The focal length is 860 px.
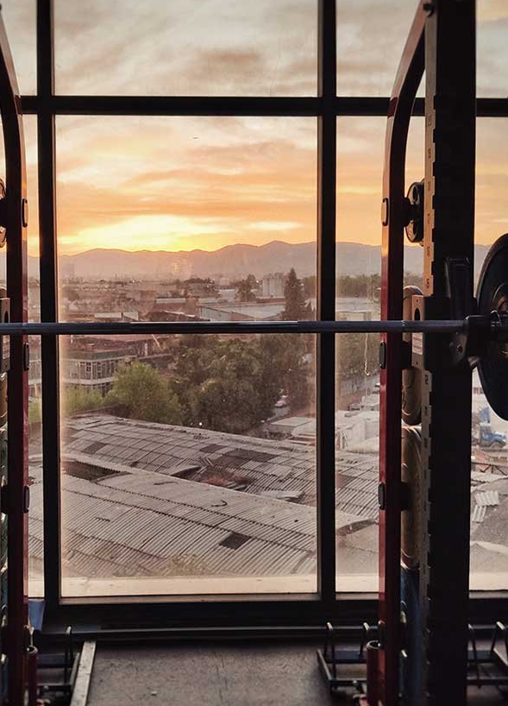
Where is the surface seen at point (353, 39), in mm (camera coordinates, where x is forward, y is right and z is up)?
(3713, 411, 1305)

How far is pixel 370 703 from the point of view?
2.76 metres

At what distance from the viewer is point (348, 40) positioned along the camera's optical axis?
3705mm

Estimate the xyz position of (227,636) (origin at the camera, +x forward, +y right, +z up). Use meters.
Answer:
(3.52, -0.11, -1.18)

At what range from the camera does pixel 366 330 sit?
2.09 metres

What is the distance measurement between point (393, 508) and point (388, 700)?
59 cm

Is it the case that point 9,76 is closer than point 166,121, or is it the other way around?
point 9,76

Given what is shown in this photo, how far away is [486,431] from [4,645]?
2.27m

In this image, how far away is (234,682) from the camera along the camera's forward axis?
3149mm

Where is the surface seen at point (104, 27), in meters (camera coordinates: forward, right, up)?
(3.64, -0.62, 1.35)

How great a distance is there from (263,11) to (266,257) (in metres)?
1.02

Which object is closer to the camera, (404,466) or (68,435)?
(404,466)

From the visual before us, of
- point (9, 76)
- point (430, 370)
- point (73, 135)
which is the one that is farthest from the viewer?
point (73, 135)

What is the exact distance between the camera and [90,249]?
3661mm

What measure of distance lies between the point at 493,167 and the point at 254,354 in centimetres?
131

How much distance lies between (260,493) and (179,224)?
1213 mm

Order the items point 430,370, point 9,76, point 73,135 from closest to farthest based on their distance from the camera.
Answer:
point 430,370, point 9,76, point 73,135

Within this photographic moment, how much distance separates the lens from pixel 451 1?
2098mm

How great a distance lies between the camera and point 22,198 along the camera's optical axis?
2.68 metres

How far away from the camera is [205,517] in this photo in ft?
12.2

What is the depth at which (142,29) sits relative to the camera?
3658 mm

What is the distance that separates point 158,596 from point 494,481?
5.17 feet

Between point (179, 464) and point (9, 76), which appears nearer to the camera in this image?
point (9, 76)
